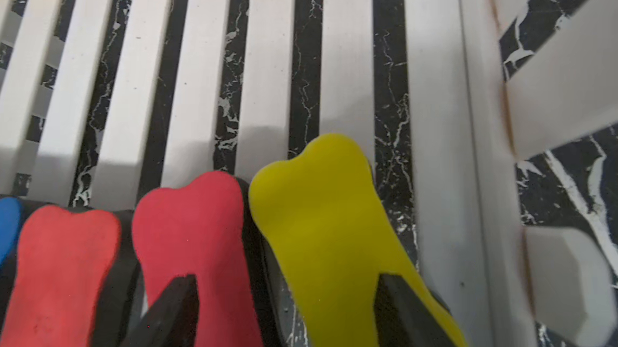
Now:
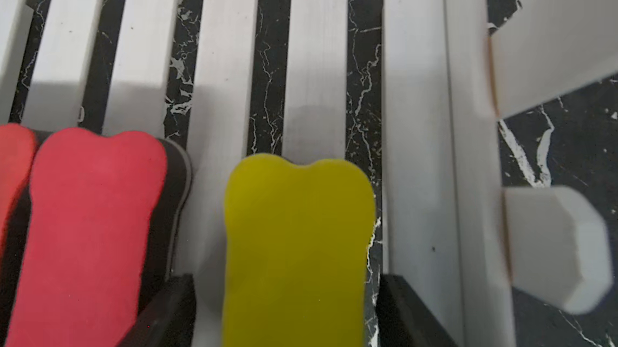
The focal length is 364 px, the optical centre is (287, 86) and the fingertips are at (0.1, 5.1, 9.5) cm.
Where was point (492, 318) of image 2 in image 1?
out of view
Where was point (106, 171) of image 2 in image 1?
[194, 217]
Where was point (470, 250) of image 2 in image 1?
[497, 287]
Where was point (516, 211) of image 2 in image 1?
[534, 250]
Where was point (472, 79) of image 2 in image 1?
[489, 124]
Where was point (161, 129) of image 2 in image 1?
[211, 164]
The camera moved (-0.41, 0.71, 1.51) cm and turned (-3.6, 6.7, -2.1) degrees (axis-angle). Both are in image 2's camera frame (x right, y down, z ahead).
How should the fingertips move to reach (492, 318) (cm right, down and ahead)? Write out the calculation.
Match in image 1: out of view, so can't triangulate
Depth ≈ 8.7 cm
Right of the camera ≈ 4.9 cm
Down from the camera ≈ 5.2 cm
From the fingertips = (right, down, depth) - fingertips = (4.9, 5.2, 8.7) - (0.1, 5.1, 9.5) = (4.8, 0.1, -0.8) cm
Between the fingers? maybe
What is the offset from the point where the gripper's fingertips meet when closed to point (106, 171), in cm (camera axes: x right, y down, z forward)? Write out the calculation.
Match in image 1: (194, 217)
Lens distortion: small, but non-square pixels can throw off triangulation
Depth ≈ 9.9 cm
Right of the camera ≈ -4.9 cm
Down from the camera ≈ 2.1 cm
From the fingertips = (right, down, depth) - fingertips = (-4.9, 2.1, 9.9) - (0.1, 5.1, 9.5) = (-5.0, -3.0, 0.4) cm
Between the fingers? no
